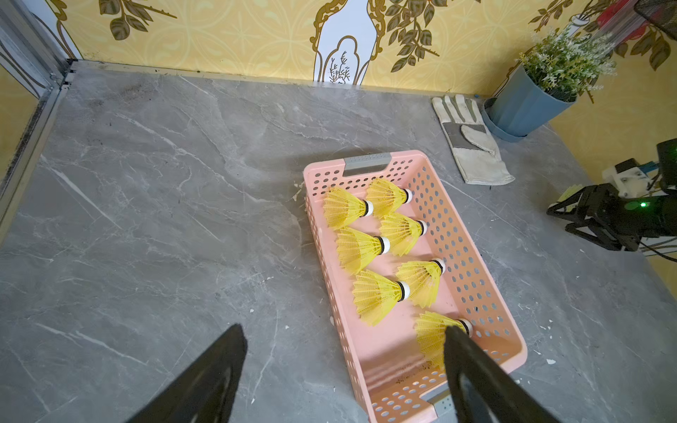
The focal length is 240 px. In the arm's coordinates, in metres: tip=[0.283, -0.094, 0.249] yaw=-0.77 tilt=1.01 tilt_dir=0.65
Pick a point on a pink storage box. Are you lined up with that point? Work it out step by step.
Pink storage box: at (393, 376)
Spot straight below the gripper: (295, 346)
Error right in the picture ≈ 0.132 m
Error up in the picture ≈ -0.032 m
Picture right, in the arm's axes = (cos(yaw), sin(yaw)) = (cos(-0.77), sin(-0.77)) = (0.718, -0.696)
Picture up, in the arm's axes = (-sin(yaw), cos(yaw)) = (0.696, 0.718)
Move = error right × picture right + error up × picture up = 0.132 × (0.718, -0.696) + (-0.032) × (0.696, 0.718) = (0.073, -0.115) m
Target = tip + move = (0.283, -0.094) + (0.073, -0.115) = (0.356, -0.209) m
Distance to move = √(0.073² + (-0.115)²) = 0.136 m
Lined up (within 0.02 m)? 0.136 ≥ 0.02, so no
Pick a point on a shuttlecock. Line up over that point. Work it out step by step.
Shuttlecock: at (360, 247)
Spot straight below the gripper: (295, 346)
Error right in the picture ≈ 0.076 m
Error up in the picture ≈ 0.111 m
Picture right, in the arm's axes = (cos(yaw), sin(yaw)) = (cos(-0.77), sin(-0.77)) = (0.718, -0.696)
Picture up, in the arm's axes = (-sin(yaw), cos(yaw)) = (0.696, 0.718)
Move = error right × picture right + error up × picture up = 0.076 × (0.718, -0.696) + 0.111 × (0.696, 0.718) = (0.132, 0.027) m
Target = tip + move = (0.283, -0.094) + (0.132, 0.027) = (0.415, -0.067) m
Distance to move = √(0.132² + 0.027²) = 0.135 m
Lined up before the move (within 0.02 m)? 0.135 ≥ 0.02, so no
